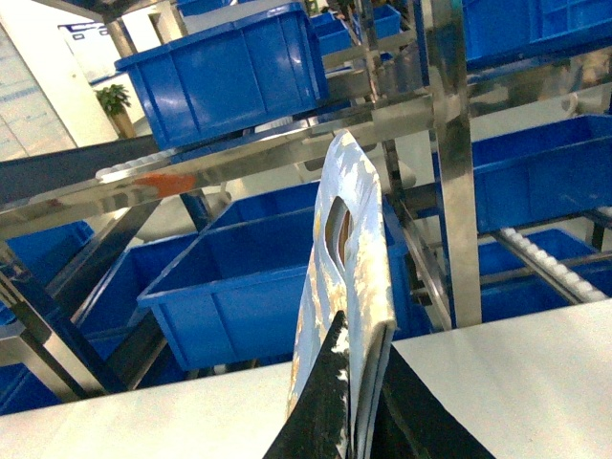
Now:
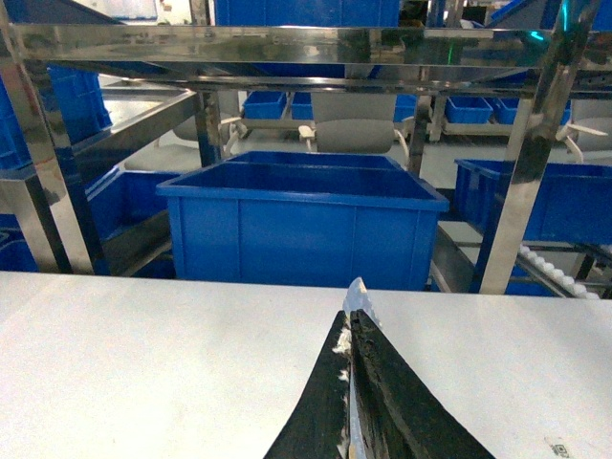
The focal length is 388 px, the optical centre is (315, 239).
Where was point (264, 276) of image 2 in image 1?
[257, 353]
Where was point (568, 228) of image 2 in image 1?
[557, 203]
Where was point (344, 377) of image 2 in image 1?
on the gripper
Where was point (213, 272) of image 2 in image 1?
[211, 360]
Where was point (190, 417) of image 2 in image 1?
out of view
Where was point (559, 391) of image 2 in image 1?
[541, 432]
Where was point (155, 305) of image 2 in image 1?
[160, 417]
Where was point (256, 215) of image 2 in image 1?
[231, 304]
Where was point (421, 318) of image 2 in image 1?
hidden
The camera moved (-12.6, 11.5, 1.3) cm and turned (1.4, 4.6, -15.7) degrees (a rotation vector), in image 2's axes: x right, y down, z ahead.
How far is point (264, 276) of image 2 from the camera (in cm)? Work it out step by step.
Same point in image 1: (257, 353)
Lens distortion: small
With the camera's turn undone = (257, 353) rotated by (-1.4, -4.6, 15.7) degrees = (194, 341)
Disparity in x = 194 - 264 = -70 px
Pixels from centre = 194 - 315 = -121 px
Depth = (focal length * move right - pixels from centre * move ahead) / disparity = (388 * (-12.6) - (-121) * 1.3) / (-70) = (-4888.8 - (-157.3)) / (-70) = -4731.5 / (-70) = 67.6 cm
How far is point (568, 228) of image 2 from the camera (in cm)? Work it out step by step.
Same point in image 1: (557, 203)
Lens distortion: small
With the camera's turn undone = (557, 203) rotated by (-1.4, -4.6, 15.7) degrees = (515, 273)
Disparity in x = 515 - 568 = -53 px
Pixels from centre = 515 - 315 = 200 px
Depth = (focal length * move right - pixels from centre * move ahead) / disparity = (388 * (-12.6) - 200 * 1.3) / (-53) = (-4888.8 - 260) / (-53) = -5148.8 / (-53) = 97.1 cm
